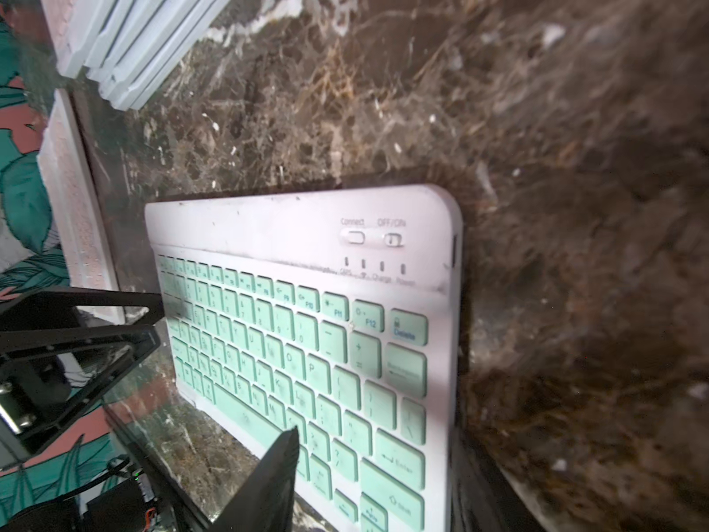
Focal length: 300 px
1. what is distance of point (364, 389) to the camera
a) 4.8 centimeters
b) 21.7 centimeters
c) 45.9 centimeters
d) 10.2 centimeters
d
2. Farther one, point (206, 397) or point (527, 123)?
a) point (206, 397)
b) point (527, 123)
a
3. Ranking point (487, 68) and point (181, 139) by distance from the camera, which comes out farther?
a) point (487, 68)
b) point (181, 139)
b
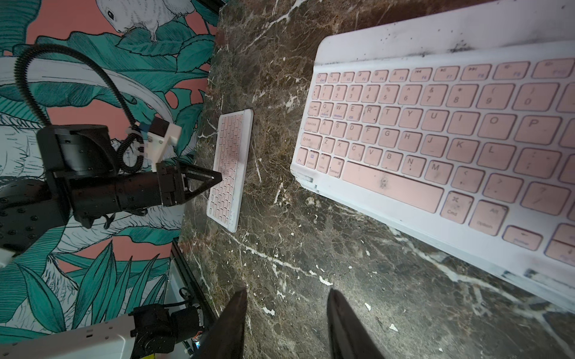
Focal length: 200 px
4. what is distance of point (521, 139) to the camera
a) 23.7 centimeters
b) 16.8 centimeters
c) 11.9 centimeters
d) 33.3 centimeters
c
5. Farther one, point (231, 168) or point (55, 150)?
a) point (55, 150)
b) point (231, 168)
b
6. Ranking point (64, 112) and point (462, 59) by distance from the camera, which comes out farther?
a) point (64, 112)
b) point (462, 59)
a
